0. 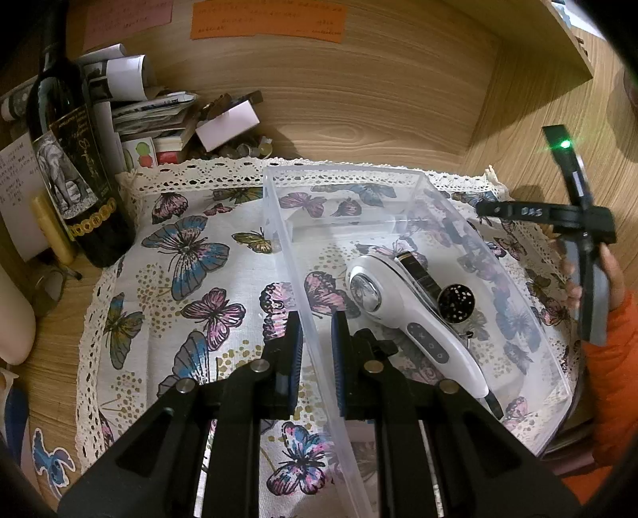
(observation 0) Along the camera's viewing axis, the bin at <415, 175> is 22 cm out.
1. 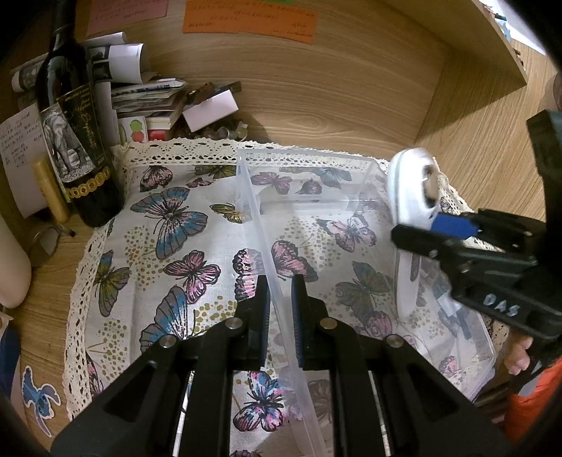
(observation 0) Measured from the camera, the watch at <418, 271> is 22 cm away.
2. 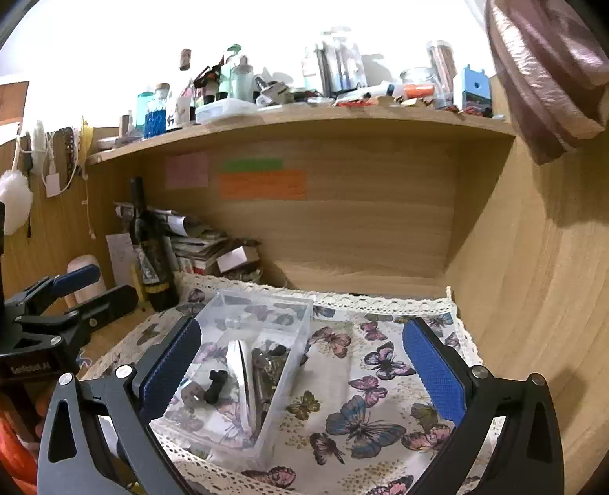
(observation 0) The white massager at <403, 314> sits 16 cm from the camera.
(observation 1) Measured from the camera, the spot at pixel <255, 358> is 7 cm away.
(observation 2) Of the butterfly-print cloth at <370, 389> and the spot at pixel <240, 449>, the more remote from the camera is the butterfly-print cloth at <370, 389>.
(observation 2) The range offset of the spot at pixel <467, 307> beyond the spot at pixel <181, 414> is 10 cm.
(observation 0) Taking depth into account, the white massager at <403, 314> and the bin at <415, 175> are 14 cm apart.
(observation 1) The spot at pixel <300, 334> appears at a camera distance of 8 cm.
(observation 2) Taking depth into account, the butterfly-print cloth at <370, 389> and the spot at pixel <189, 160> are 61 cm apart.
